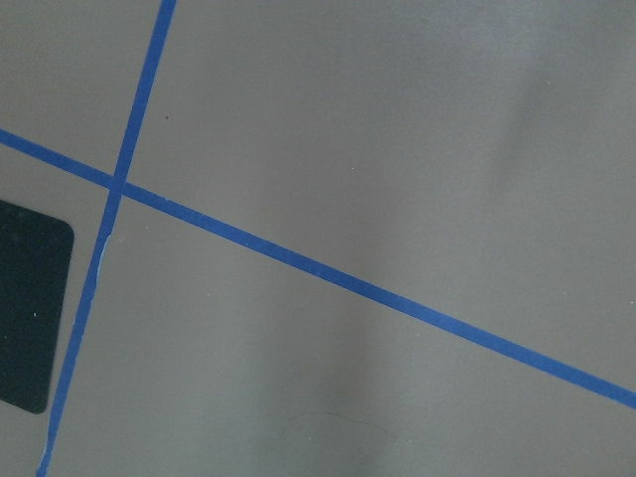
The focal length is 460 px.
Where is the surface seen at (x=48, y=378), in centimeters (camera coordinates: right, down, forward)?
(-21.5, 11.2, 36.4)

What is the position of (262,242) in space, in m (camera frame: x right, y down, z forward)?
(-0.038, 0.004, 0.315)

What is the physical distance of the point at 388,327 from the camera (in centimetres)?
31.2

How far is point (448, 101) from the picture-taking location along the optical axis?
280mm

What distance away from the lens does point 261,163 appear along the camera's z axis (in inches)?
12.02

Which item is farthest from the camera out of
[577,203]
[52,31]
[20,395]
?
[20,395]

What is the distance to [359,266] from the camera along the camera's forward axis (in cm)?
30.8

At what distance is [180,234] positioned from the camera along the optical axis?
1.062ft

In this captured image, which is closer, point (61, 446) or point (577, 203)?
point (577, 203)

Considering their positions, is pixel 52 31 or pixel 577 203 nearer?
pixel 577 203

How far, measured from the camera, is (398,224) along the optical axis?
298 mm

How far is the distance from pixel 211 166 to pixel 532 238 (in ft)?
0.701

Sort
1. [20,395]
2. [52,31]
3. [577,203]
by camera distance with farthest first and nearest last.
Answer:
[20,395], [52,31], [577,203]

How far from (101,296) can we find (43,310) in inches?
2.08

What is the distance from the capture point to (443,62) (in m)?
0.276

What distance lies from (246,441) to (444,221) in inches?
8.63

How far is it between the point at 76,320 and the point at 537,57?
1.200 feet

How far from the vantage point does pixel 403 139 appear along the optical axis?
0.288m

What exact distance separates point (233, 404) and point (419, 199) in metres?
0.203

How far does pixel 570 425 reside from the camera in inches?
11.99

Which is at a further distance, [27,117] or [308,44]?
[27,117]

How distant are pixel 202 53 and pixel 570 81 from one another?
0.227 m

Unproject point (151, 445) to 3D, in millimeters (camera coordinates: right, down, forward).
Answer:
(-131, 164, 360)
